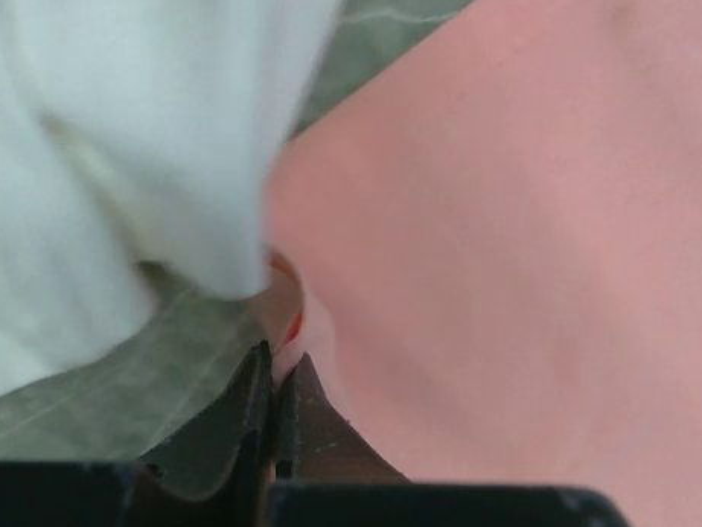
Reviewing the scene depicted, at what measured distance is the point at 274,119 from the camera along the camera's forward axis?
12.8 cm

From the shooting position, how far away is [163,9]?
0.371 ft

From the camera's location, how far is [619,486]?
0.288 m

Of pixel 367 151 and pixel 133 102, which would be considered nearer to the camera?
pixel 133 102

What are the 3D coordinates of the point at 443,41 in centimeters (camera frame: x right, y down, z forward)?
(3.2, -7.8, 21.7)

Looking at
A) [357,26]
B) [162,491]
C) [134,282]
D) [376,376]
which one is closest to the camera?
[162,491]

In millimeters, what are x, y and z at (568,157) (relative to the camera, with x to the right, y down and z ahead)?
(85, -41, 243)

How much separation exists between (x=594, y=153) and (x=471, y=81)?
62mm

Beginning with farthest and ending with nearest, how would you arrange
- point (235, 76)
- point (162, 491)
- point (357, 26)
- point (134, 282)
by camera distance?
point (357, 26), point (134, 282), point (235, 76), point (162, 491)

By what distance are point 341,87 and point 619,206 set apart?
128 millimetres

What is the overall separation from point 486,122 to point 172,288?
0.427 feet

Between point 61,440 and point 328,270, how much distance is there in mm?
113

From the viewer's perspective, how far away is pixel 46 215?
12.0 centimetres

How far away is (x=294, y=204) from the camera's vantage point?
0.694 feet

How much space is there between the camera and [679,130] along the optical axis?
257 mm

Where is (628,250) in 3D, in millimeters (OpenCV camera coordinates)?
(117, -5, 261)

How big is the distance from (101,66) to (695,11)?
0.235 meters

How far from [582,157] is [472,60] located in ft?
0.202

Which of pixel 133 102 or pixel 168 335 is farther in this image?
pixel 168 335

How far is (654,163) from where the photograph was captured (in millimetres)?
256

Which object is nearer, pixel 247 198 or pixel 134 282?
pixel 247 198

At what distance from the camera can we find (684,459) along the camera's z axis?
29.8 cm

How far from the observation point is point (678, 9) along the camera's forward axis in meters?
0.245
